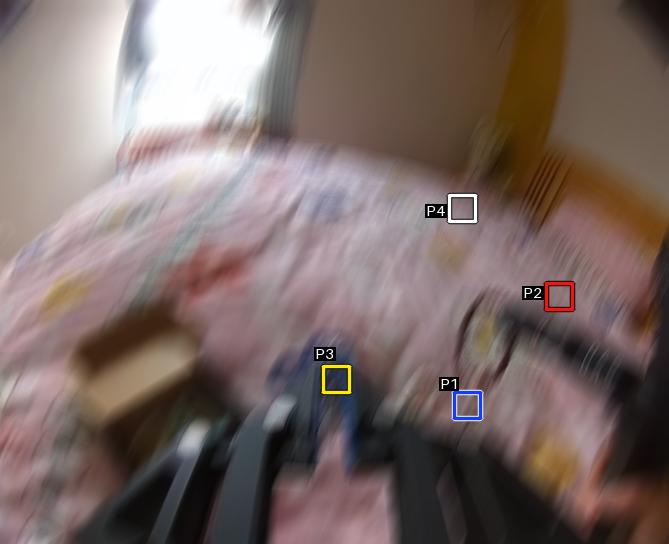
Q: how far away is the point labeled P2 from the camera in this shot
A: 648 mm
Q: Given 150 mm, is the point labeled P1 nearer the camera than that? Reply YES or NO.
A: NO
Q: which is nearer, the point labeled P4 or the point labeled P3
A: the point labeled P3
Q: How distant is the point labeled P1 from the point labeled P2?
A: 621 mm
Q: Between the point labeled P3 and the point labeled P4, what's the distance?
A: 1183 mm
